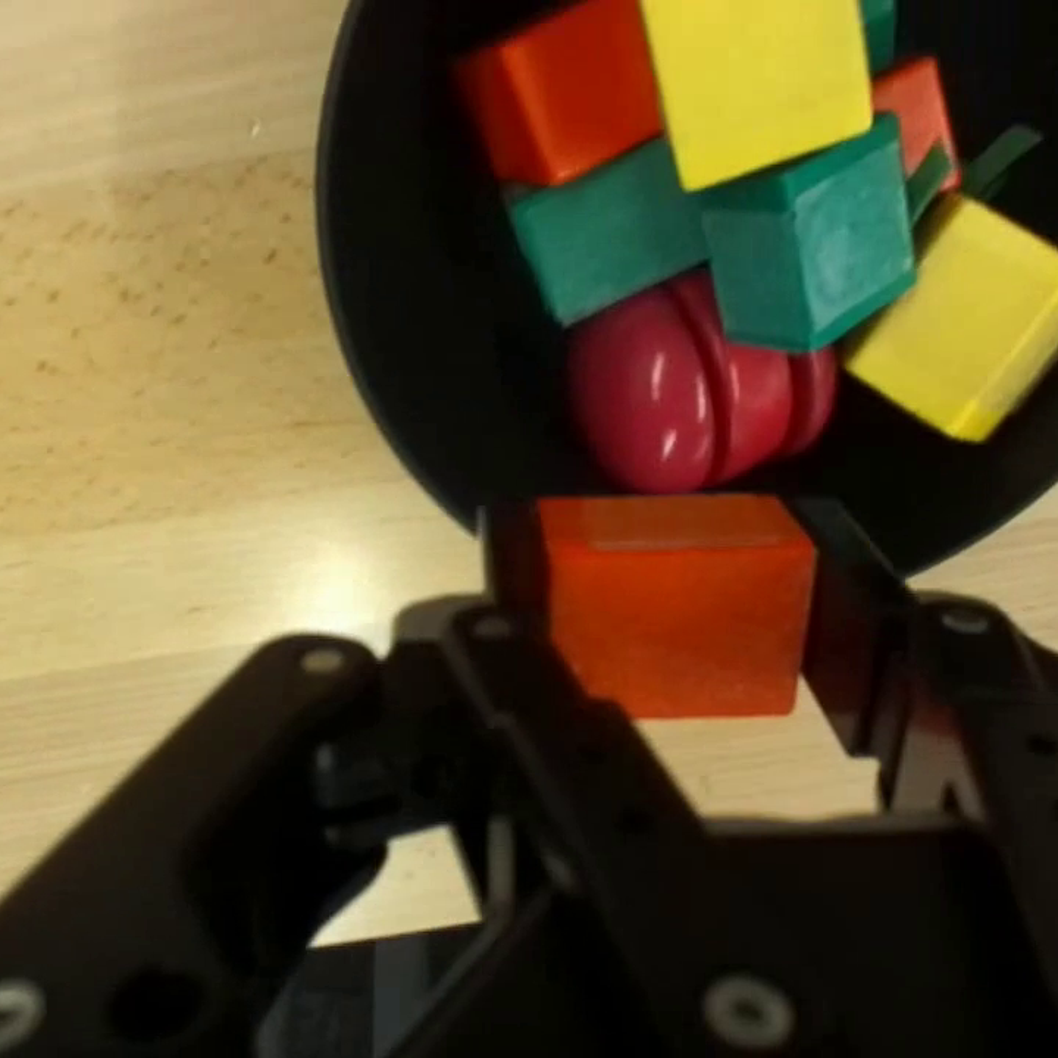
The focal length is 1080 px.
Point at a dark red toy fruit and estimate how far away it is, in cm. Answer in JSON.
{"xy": [654, 391], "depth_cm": 22.8}
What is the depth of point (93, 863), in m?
0.087
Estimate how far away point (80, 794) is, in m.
0.328
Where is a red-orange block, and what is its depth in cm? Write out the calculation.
Pixel: (684, 641)
Endpoints: (675, 497), (680, 716)
Size in pixels = √((680 − 675)² + (716 − 497)²) = 219 px
Physical size ≈ 3.2 cm
Depth = focal length × physical size / size in pixels = 1080 × 3.2 / 219 = 15.8 cm
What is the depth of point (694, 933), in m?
0.071
